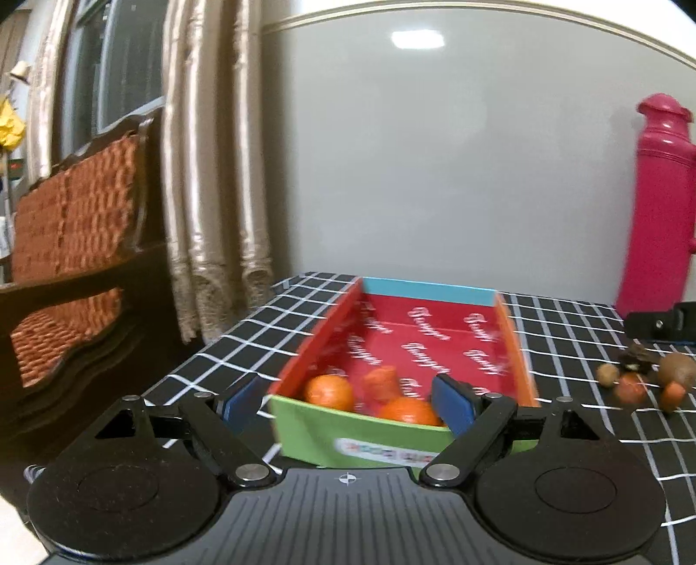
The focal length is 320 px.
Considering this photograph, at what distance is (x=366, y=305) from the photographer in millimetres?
408

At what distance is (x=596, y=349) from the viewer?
32.6 centimetres

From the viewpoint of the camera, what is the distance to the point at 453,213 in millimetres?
535

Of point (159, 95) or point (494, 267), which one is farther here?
point (159, 95)

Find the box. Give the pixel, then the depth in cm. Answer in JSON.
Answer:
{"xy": [361, 435], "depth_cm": 17.7}

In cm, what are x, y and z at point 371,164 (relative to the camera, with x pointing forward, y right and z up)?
(56.0, 4.3, 25.0)

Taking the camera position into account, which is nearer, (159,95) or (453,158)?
(453,158)

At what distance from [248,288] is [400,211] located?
0.335m

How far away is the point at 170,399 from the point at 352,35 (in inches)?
26.27

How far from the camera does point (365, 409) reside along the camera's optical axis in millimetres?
259

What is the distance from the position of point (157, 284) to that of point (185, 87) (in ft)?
1.362

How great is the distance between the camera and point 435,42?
1.416 ft

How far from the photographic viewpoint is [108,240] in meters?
0.612

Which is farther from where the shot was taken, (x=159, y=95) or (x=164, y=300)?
(x=159, y=95)

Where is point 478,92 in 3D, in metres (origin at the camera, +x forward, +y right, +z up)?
(0.442, 0.226, 0.358)

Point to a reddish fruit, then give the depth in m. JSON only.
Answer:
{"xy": [383, 383], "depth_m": 0.265}

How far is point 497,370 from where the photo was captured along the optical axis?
11.74 inches

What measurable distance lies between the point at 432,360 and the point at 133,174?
2.364ft

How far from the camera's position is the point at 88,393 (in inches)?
18.68
